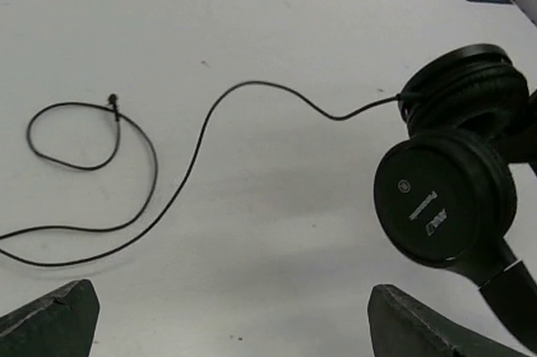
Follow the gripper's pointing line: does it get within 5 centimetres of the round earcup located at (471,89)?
no
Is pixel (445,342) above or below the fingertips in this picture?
below
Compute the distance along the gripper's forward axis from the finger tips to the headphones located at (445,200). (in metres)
about 0.087 metres
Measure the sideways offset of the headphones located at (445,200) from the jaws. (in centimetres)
right 10.1 centimetres
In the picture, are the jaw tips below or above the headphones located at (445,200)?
below
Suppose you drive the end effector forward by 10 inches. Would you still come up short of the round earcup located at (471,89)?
no
